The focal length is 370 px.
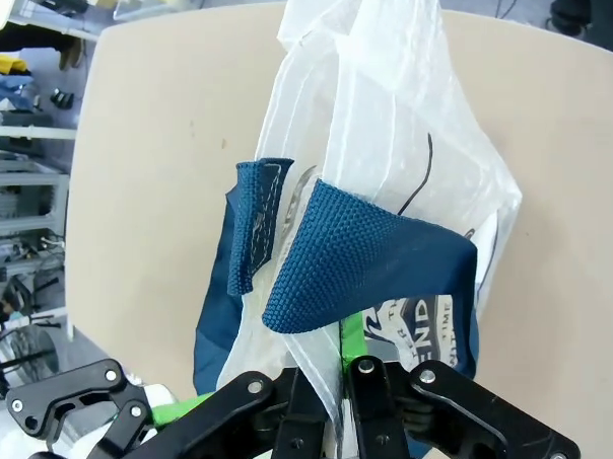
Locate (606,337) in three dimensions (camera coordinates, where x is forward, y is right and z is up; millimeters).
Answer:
(263, 292, -102)

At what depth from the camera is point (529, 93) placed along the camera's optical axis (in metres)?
0.303

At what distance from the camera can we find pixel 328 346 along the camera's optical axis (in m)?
0.109

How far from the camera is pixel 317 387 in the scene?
0.097 meters

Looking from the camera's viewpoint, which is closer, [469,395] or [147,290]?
[469,395]

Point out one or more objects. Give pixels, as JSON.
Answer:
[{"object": "navy handle", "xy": [358, 254]}]

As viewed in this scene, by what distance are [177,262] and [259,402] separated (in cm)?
47.2

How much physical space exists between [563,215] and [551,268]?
0.168ft

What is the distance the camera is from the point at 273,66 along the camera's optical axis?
17.42 inches

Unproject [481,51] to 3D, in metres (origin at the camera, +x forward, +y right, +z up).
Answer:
(0.325, 0.182, 0.186)

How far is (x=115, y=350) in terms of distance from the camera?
0.622 m

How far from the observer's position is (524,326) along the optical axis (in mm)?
308

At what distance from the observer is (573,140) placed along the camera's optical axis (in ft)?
0.923

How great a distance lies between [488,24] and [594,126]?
14.9cm

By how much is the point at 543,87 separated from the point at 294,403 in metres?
0.364

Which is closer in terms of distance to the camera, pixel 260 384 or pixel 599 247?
pixel 260 384

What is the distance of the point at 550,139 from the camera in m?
0.294

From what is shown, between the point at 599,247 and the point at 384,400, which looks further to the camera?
the point at 599,247
